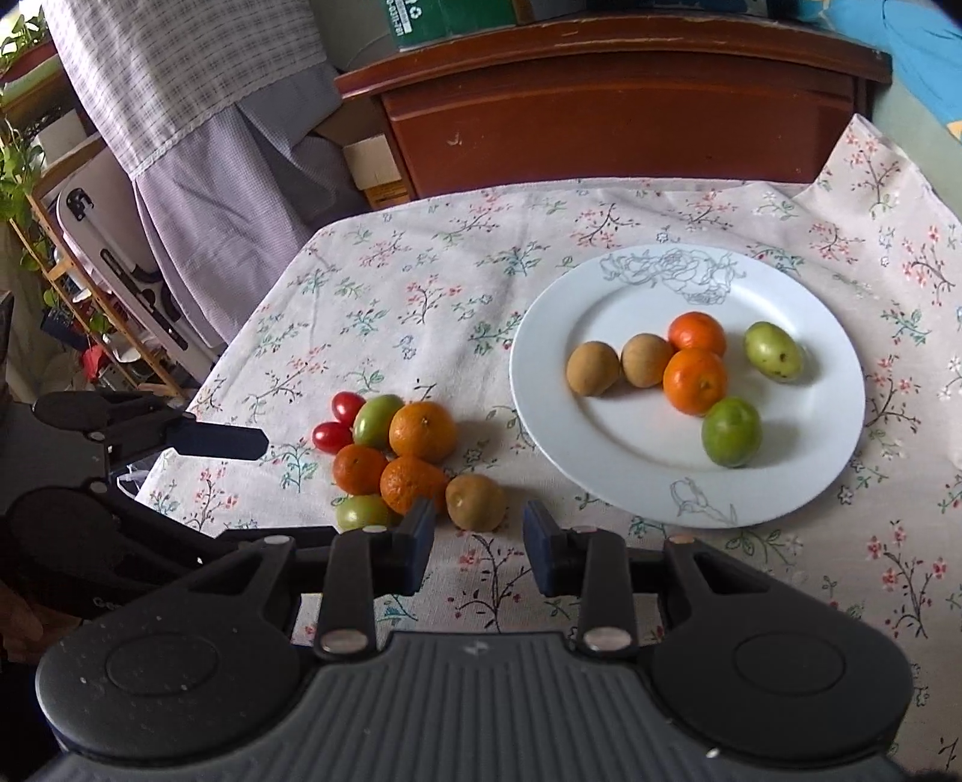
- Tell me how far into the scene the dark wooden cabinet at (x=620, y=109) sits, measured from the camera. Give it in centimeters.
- Approximately 29.9 cm
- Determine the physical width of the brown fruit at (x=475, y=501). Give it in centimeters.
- Approximately 2.7 cm
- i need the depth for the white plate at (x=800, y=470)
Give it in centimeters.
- Approximately 16.5 cm
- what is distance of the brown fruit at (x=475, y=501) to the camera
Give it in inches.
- Approximately 7.5 in
